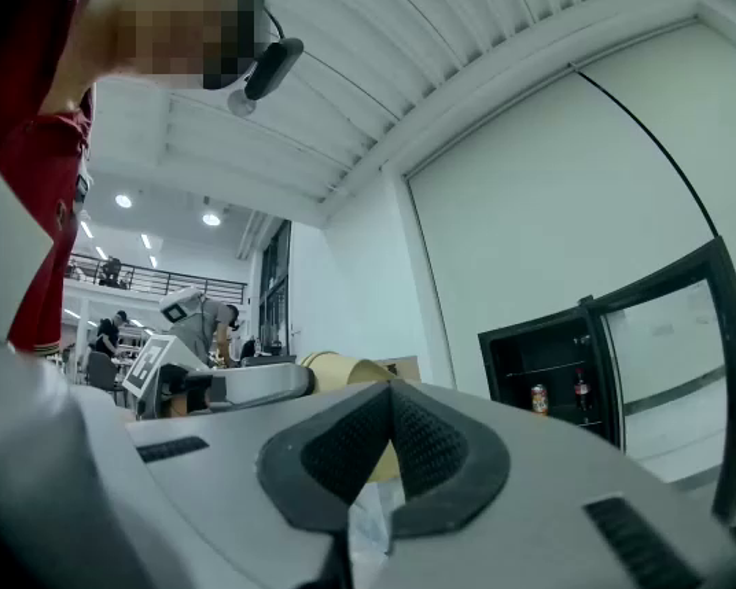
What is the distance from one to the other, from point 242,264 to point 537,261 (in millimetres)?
8207

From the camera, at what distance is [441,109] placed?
1241 mm

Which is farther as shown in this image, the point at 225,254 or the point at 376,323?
the point at 225,254

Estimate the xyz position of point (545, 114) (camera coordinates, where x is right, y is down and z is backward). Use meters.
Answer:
(1.208, -1.237, -0.816)

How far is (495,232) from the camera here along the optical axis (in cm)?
116.7

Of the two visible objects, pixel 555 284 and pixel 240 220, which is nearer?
pixel 555 284

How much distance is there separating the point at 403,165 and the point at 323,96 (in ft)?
3.069

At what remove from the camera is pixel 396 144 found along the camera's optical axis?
1610mm

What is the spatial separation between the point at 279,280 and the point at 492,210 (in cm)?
445.5

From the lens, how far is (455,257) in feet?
4.564

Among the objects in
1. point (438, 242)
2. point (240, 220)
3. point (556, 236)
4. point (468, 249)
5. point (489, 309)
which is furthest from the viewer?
point (240, 220)

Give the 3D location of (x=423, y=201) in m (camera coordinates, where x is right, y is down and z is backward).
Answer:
(0.475, -0.812, -1.648)

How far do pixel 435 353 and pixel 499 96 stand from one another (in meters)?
2.012

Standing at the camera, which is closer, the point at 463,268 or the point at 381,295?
the point at 463,268

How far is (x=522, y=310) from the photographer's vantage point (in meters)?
1.021

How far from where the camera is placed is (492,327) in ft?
3.799

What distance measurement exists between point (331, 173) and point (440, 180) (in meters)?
1.245

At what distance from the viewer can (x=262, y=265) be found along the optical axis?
646.4 cm

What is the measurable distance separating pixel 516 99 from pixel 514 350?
1816 millimetres

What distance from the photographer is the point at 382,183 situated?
5.883 feet

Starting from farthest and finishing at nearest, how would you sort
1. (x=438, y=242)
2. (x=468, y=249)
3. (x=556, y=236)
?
(x=438, y=242) > (x=468, y=249) > (x=556, y=236)

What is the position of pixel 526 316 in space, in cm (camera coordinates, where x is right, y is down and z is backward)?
(90.6, 14.3, -99.9)

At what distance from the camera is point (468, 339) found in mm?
1272
